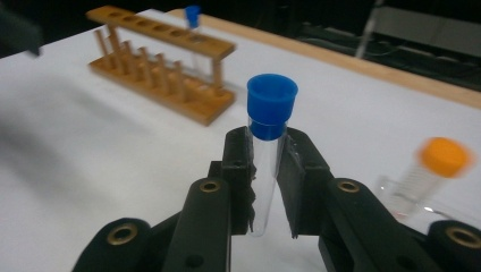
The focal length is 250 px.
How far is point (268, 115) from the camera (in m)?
0.07
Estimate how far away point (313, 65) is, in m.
0.43
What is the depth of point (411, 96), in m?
0.37
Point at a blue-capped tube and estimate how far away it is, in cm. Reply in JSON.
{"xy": [271, 87], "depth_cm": 7.0}
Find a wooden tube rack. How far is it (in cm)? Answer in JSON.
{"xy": [199, 99], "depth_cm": 33.2}
